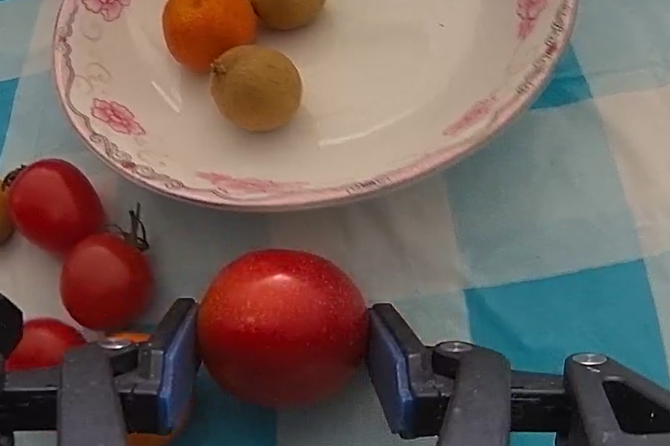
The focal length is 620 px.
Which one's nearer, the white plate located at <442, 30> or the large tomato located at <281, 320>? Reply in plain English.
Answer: The large tomato is nearer the lens.
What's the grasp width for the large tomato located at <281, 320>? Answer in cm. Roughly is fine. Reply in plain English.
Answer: roughly 4 cm
